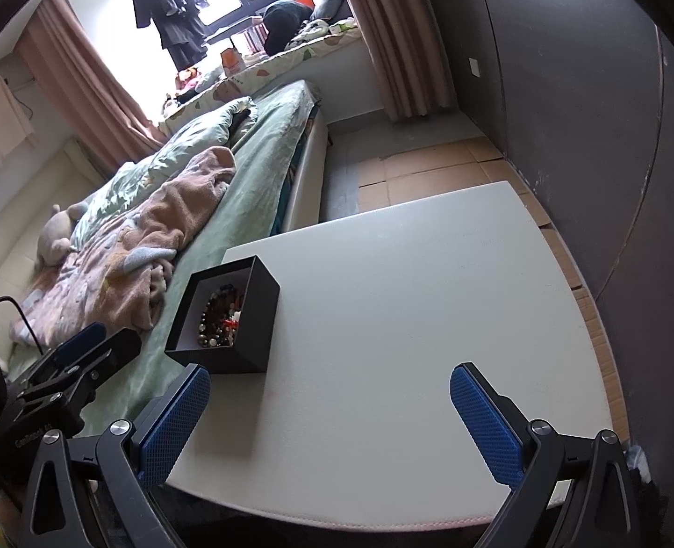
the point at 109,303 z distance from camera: 374 mm
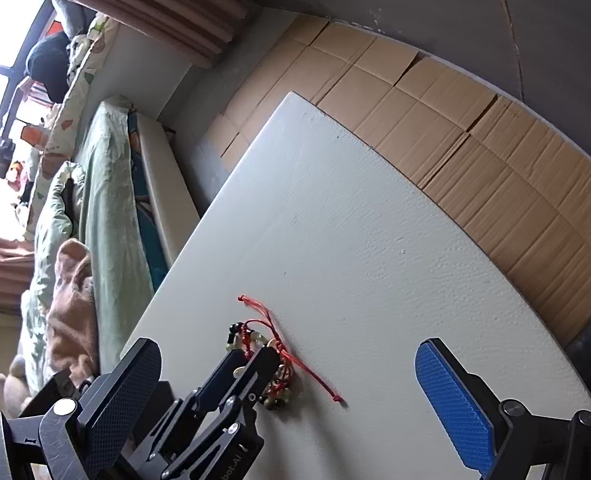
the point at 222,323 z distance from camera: 256 mm
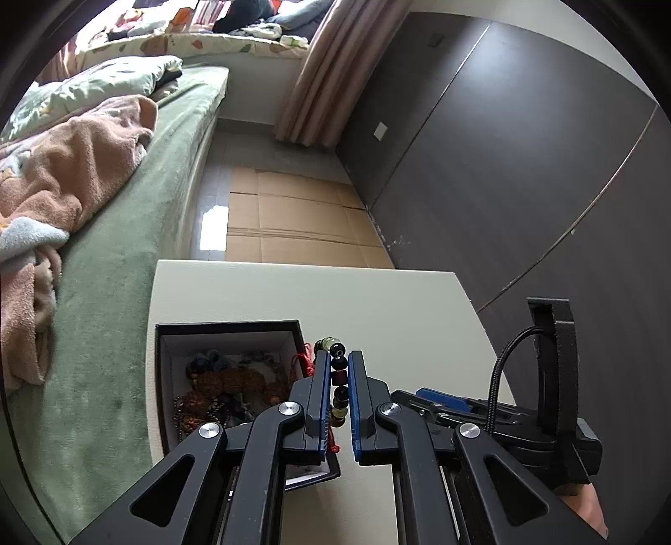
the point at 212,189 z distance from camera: 954 mm
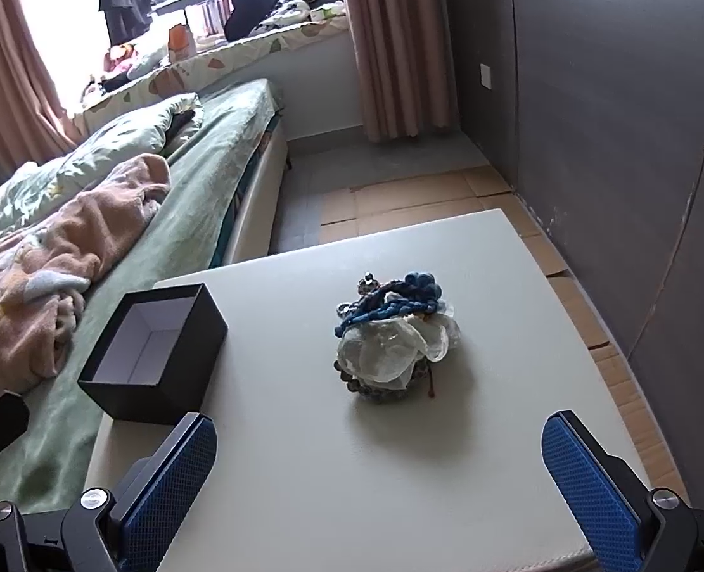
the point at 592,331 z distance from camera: 767 mm
